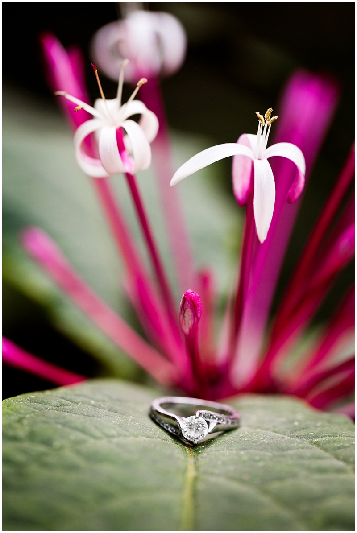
A ruler laid along the pink stem at x=139, y=278 would read about 0.100 meters.
The pink stem at x=139, y=278 sits 0.203 meters from the camera.
The Euclidean distance from the engagement ring at x=193, y=417 to the pink stem at x=139, y=278 measures 0.056 meters.
